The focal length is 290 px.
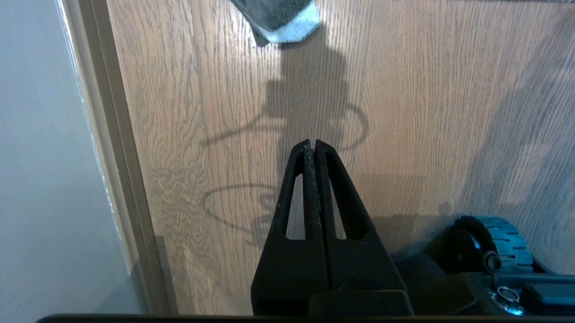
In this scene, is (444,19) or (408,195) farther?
(408,195)

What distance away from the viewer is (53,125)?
0.338 m

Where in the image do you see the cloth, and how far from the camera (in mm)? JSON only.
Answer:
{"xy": [281, 20], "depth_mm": 381}

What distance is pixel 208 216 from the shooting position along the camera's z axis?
1.823 ft

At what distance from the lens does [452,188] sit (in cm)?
52.8

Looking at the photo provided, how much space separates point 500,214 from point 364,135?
0.312 meters

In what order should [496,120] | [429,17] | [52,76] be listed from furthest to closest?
1. [496,120]
2. [429,17]
3. [52,76]

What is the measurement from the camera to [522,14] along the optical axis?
0.410 meters

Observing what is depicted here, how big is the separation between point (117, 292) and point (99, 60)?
0.364 meters

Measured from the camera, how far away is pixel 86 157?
400 millimetres

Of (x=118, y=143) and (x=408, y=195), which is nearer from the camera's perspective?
(x=118, y=143)

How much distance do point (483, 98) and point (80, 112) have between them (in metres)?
0.588

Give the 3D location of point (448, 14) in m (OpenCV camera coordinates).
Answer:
(0.228, -0.216, 0.411)

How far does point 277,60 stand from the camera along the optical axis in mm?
440

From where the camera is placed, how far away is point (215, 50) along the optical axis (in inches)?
17.09

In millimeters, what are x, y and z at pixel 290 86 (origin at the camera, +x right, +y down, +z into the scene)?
(6, -126, 456)

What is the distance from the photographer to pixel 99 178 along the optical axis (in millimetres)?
432

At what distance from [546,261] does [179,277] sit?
0.751m
